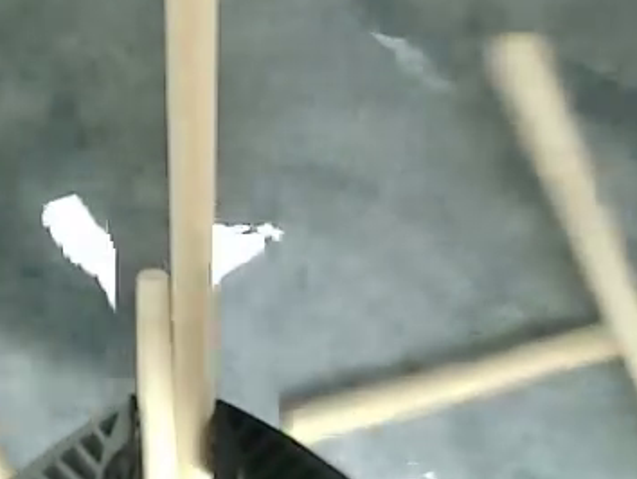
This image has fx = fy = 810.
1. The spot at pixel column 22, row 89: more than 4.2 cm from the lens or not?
yes
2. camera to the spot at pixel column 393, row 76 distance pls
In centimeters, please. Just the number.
11.7
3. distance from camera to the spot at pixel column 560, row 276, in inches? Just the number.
5.8
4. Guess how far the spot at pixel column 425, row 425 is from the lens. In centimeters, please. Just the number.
15.4
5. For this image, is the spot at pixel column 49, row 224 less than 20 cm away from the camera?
yes
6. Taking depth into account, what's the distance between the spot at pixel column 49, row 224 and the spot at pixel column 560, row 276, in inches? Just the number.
3.4
